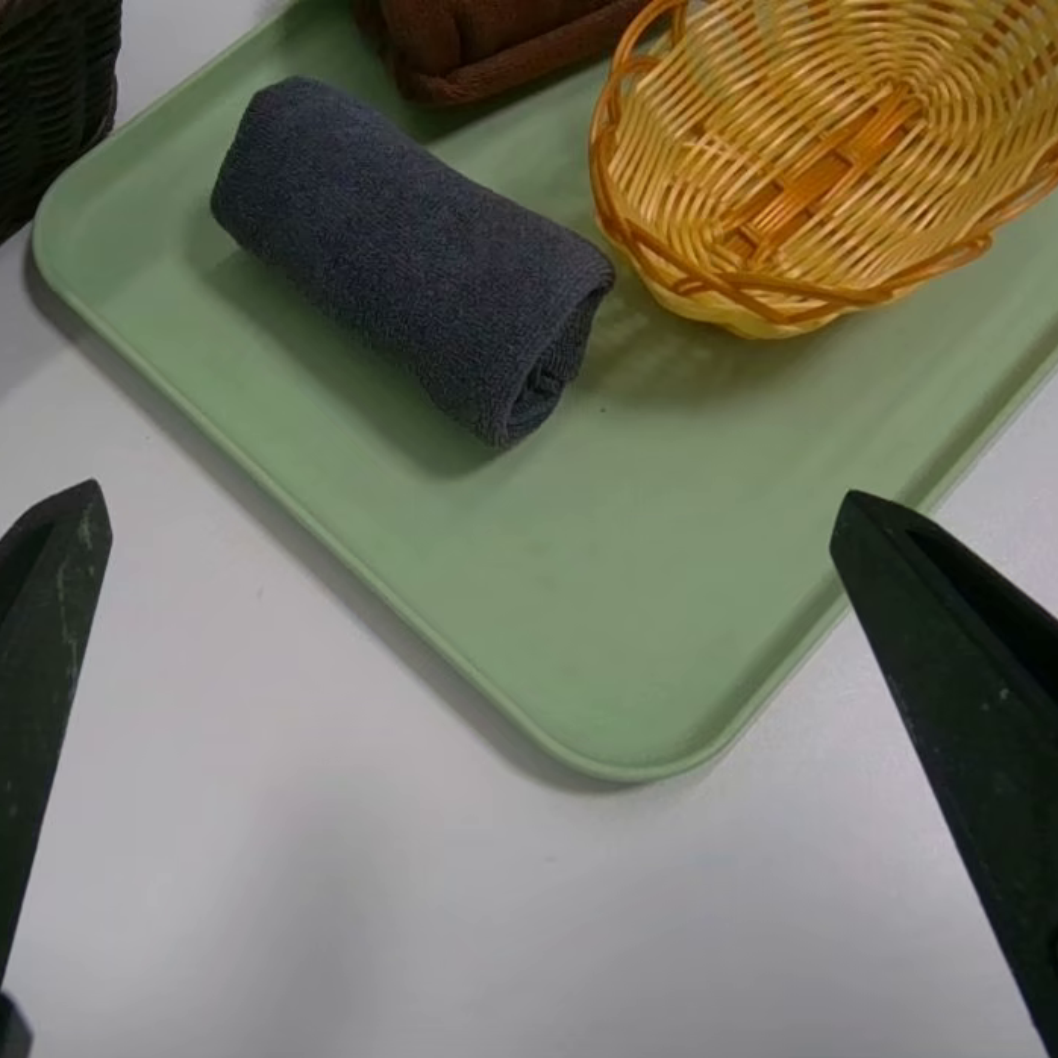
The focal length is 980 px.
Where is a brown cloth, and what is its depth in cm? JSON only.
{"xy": [466, 47], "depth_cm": 29.9}
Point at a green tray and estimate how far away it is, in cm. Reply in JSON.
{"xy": [600, 558], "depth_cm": 27.2}
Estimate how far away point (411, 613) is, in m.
0.263
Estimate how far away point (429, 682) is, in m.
0.264
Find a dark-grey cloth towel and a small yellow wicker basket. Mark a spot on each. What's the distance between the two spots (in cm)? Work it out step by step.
Dark-grey cloth towel: pixel (426, 259), depth: about 25.5 cm
Small yellow wicker basket: pixel (829, 134), depth: about 30.2 cm
Offset across the image: about 13.8 cm
Depth offset = 30.2 - 25.5 = 4.7 cm
Distance = sqrt(offset across the image^2 + depth offset^2) = sqrt(13.8^2 + 4.7^2) = 14.6 cm
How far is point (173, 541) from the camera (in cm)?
28.3
